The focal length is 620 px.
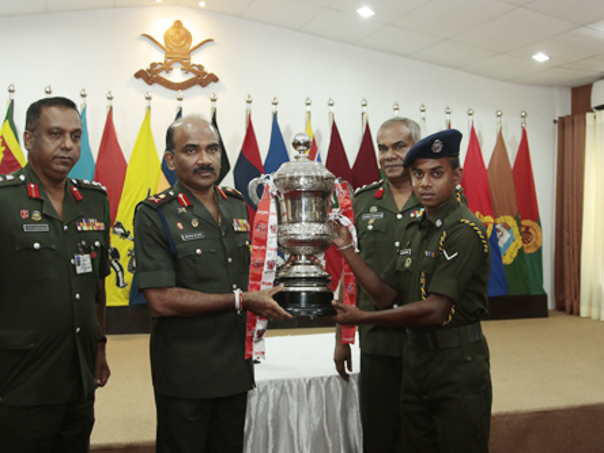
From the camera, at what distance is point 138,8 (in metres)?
5.67

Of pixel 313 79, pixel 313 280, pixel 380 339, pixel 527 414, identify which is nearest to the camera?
pixel 313 280

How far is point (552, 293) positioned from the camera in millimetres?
6964

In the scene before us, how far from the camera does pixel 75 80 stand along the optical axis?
546cm

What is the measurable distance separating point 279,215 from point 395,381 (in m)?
0.74

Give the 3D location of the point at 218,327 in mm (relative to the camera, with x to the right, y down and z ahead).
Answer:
(-242, 291, 1779)

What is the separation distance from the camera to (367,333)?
7.25 feet

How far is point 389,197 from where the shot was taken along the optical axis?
8.05ft

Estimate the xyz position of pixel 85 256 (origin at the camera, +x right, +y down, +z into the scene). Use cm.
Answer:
(-63, 9, 176)

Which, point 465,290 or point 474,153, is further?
point 474,153

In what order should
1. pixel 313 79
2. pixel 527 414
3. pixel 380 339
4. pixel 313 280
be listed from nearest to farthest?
pixel 313 280 → pixel 380 339 → pixel 527 414 → pixel 313 79

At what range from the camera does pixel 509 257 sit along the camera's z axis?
641 centimetres

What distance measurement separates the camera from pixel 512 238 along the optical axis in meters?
6.41

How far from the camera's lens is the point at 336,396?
2.29 metres

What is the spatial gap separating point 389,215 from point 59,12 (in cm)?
437

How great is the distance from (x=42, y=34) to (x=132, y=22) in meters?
0.80

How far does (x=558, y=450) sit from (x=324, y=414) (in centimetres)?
156

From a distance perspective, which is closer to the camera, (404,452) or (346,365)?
(404,452)

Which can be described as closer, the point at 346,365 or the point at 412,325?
the point at 412,325

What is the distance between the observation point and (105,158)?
5.38 m

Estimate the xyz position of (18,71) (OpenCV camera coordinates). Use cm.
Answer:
(-248, -136, 531)

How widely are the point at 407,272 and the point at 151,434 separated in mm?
1339

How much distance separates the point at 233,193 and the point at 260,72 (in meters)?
4.23
